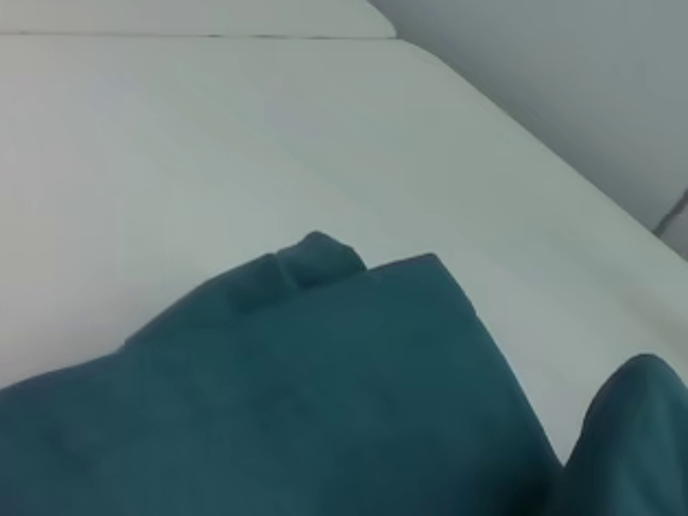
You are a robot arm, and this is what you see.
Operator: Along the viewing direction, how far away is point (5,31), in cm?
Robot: 53.4
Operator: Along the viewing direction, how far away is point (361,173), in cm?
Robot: 61.4
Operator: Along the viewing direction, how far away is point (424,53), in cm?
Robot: 83.4
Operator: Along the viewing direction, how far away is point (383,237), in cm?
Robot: 57.2
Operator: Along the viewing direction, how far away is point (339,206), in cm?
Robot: 57.3
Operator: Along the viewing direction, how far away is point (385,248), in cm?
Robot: 56.3
